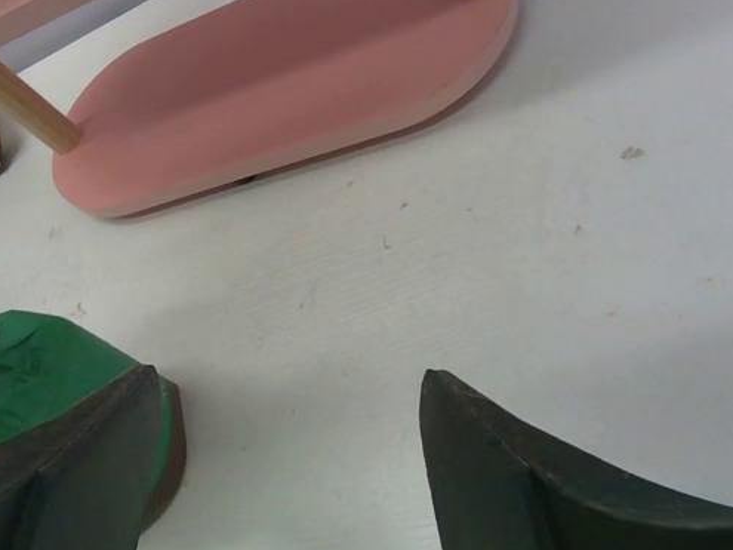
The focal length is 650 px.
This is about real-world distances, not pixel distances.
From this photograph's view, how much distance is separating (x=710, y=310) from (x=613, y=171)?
0.094m

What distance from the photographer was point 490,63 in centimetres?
42.0

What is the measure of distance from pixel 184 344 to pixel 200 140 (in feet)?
0.508

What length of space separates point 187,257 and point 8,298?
0.627ft

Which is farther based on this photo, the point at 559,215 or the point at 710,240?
the point at 559,215

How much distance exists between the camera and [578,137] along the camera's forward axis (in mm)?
390

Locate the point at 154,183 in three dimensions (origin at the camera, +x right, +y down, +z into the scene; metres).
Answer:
(-0.160, -0.069, 0.474)

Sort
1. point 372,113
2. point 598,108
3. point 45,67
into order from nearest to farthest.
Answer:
point 598,108 < point 372,113 < point 45,67

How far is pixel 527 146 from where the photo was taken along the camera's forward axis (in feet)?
1.314

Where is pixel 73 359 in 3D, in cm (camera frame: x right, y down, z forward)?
(-15.0, 4.3, 31.5)

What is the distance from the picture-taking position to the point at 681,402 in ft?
1.004

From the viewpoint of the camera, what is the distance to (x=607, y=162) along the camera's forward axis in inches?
14.78

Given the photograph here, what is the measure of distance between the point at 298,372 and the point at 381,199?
0.409 ft

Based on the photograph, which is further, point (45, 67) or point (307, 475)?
point (45, 67)

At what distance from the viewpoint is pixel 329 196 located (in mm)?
441

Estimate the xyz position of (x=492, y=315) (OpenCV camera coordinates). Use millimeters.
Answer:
(68, 22, 360)

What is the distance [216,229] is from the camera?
0.468 metres

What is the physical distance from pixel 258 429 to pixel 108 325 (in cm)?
16.4

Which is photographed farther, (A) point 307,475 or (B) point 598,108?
(B) point 598,108

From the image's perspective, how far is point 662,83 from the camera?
1.263ft

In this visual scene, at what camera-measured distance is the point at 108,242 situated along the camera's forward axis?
507mm

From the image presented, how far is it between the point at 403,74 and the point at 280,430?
239 mm

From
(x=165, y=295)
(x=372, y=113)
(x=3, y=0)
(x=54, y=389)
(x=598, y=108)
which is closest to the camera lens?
(x=54, y=389)
